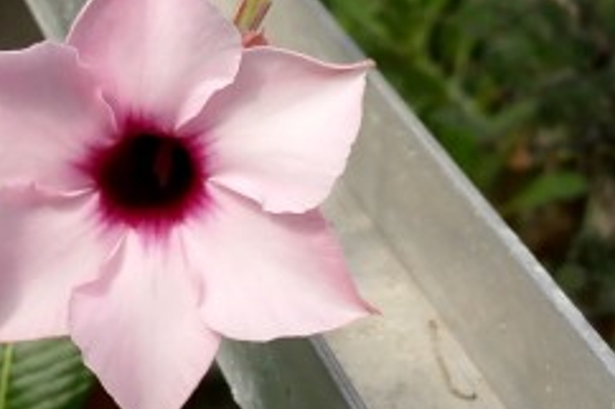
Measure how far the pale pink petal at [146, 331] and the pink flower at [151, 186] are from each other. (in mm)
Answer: 23 mm
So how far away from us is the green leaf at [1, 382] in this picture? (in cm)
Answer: 43.5 cm
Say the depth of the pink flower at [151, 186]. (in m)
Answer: 0.347 m
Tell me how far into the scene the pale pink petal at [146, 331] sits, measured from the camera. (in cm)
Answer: 33.4 cm
